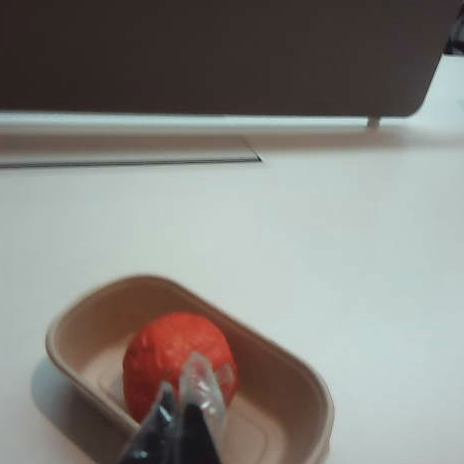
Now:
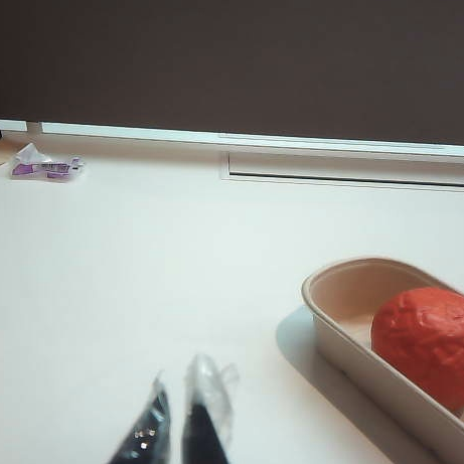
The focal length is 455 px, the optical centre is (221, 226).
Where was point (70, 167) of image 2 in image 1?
out of view
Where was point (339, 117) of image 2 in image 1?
[115, 92]
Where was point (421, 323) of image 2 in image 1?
[159, 364]
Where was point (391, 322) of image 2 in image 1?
[134, 364]
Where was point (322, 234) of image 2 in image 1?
[95, 236]
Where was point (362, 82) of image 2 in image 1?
[133, 55]
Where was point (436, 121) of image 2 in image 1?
[211, 94]
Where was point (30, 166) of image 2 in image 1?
out of view
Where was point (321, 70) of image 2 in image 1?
[86, 42]
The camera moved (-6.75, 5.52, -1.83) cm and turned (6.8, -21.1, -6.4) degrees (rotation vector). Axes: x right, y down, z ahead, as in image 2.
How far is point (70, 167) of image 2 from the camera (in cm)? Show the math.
Match in image 1: out of view, so can't triangulate
Depth ≈ 61.0 cm
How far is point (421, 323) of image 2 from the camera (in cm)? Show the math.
Match in image 1: (159, 364)
Lens distortion: small
With the camera's turn undone = (159, 364) rotated by (-6.8, 21.1, 6.4) degrees = (310, 429)
Shift in x = 310 − 421 = -111 px
Pixels from centre = 310 − 221 = 89 px
Depth = (focal length × move right − pixels from centre × move ahead) ÷ shift = (455 × (-6.75) − 89 × (-1.83)) ÷ (-111) = (-3071.25 − (-162.87)) ÷ (-111) = -2908.38 ÷ (-111) = 26.2 cm
